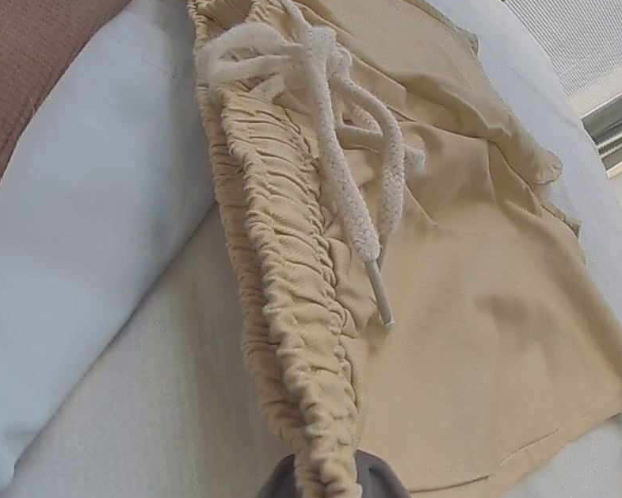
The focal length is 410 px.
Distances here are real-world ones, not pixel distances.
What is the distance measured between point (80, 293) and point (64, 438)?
1.60 inches

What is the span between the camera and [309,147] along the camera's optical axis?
0.118 meters

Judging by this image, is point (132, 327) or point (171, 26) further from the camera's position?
point (171, 26)

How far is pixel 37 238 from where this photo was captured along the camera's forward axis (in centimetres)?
10.2

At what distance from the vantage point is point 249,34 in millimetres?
115

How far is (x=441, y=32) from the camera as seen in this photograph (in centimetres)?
39.3

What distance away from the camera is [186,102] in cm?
15.8

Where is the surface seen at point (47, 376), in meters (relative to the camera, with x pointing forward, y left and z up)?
(0.094, 0.069, -0.033)

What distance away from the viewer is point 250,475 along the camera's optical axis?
0.400 feet

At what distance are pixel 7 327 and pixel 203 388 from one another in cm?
6.2

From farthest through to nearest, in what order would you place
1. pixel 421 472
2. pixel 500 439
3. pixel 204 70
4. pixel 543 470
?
pixel 543 470
pixel 500 439
pixel 421 472
pixel 204 70

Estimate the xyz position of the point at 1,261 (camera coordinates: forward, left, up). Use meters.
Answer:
(0.093, 0.081, -0.003)

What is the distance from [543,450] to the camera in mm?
218

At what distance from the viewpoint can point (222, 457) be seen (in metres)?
0.119

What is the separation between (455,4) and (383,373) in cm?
66.3

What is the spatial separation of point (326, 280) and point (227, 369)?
0.057 metres

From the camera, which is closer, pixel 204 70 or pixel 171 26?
pixel 204 70

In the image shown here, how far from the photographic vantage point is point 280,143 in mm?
112

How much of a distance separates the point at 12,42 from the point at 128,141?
5.0 centimetres

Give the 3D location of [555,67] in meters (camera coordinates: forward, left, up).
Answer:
(1.539, -1.074, 0.799)

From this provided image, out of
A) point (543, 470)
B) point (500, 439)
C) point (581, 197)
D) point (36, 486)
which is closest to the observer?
point (36, 486)

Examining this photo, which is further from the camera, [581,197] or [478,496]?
[581,197]

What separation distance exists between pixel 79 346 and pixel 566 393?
1.004ft
